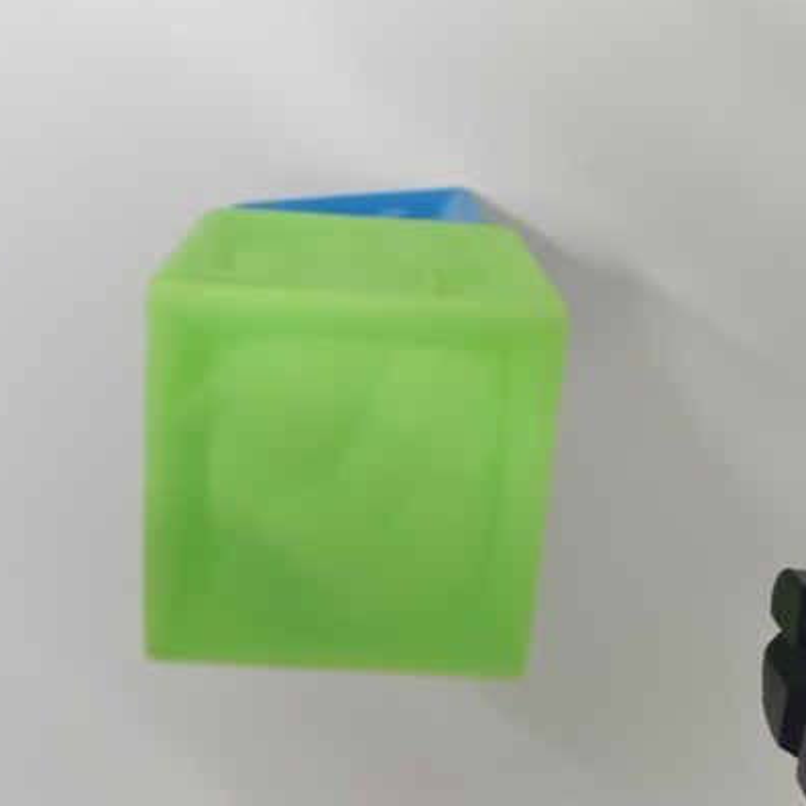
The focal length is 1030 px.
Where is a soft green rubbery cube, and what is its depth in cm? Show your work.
Location: (355, 373)
Opposite edges: (148, 431), (553, 452)
Span in the image = sqrt((553 - 148)^2 + (452 - 431)^2) = 406 px
Physical span ≈ 5.4 cm
Distance from the camera = focal length * physical span / span in the image = 1030 * 5.4 / 406 = 13.7 cm
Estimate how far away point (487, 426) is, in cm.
13.5
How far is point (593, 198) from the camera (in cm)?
22.1
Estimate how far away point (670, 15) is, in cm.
21.0
